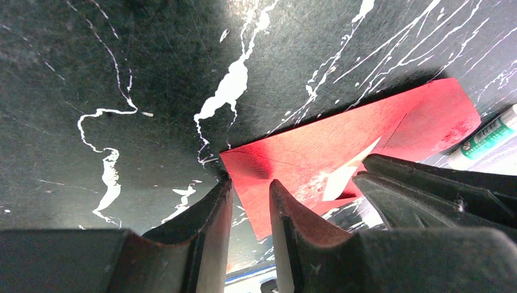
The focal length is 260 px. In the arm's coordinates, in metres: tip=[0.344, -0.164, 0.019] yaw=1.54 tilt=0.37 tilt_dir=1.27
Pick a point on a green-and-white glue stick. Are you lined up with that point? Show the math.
Green-and-white glue stick: pixel (496, 133)
Where the gripper would land: (249, 179)
Offset right in the picture: about 0.231 m
Offset up in the picture: about -0.049 m (measured in the arm's xy plane; from this camera angle, the point appears above the landing spot)
Picture right, in the arm's axes = (cos(yaw), sin(yaw)) = (cos(1.54), sin(1.54)) = (0.031, 1.000)
Picture up, in the arm's axes = (-sin(yaw), cos(yaw)) = (-1.000, 0.031)
Move = offset right * picture right + offset up * picture up = 0.231 * (0.031, 1.000) + (-0.049) * (-1.000, 0.031) = (0.056, 0.229) m
Goal = tip + move = (0.344, -0.164) + (0.056, 0.229) = (0.400, 0.065) m
Length of the move = sqrt(0.056^2 + 0.229^2) = 0.236 m
Lined up (within 0.02 m)? 0.236 >= 0.02, so no
